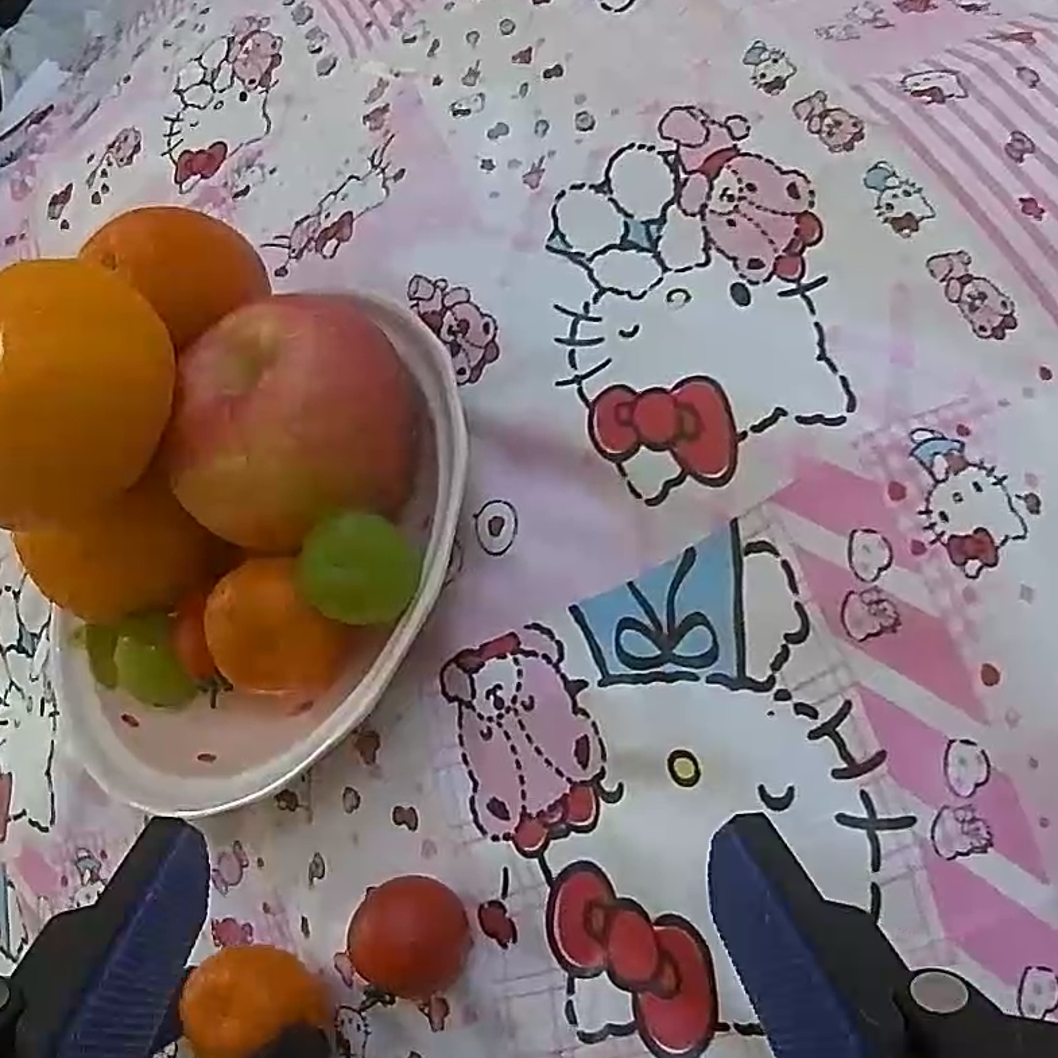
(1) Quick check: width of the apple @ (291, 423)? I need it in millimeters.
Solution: 78
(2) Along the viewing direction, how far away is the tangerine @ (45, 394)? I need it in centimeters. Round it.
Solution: 19
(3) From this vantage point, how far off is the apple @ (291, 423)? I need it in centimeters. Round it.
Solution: 22
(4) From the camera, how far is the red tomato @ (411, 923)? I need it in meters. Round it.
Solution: 0.21
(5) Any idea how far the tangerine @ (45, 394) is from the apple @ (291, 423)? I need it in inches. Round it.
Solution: 3
